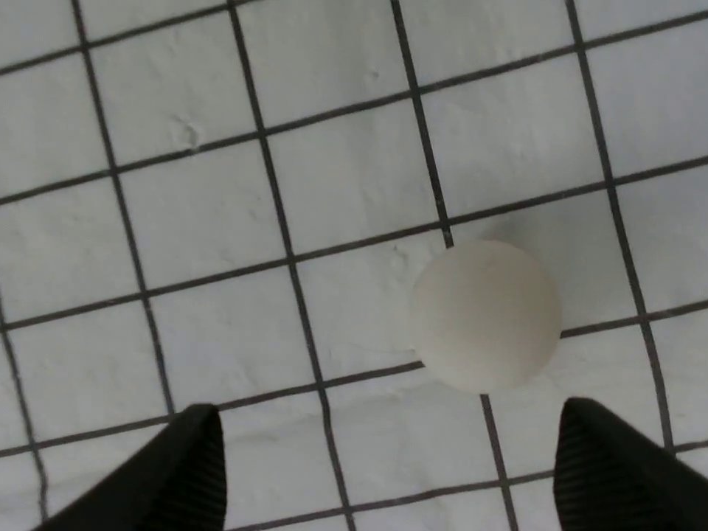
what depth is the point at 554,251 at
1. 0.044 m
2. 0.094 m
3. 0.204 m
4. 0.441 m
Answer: 3
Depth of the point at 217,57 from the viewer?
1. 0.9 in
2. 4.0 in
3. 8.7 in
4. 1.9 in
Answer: 3
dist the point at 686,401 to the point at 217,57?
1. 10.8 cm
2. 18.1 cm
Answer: 2
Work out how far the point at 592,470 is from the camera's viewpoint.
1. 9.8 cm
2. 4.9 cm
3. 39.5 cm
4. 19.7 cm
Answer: 1
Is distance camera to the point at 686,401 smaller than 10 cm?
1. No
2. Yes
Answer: 1
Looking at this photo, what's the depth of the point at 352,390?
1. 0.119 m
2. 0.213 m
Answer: 2
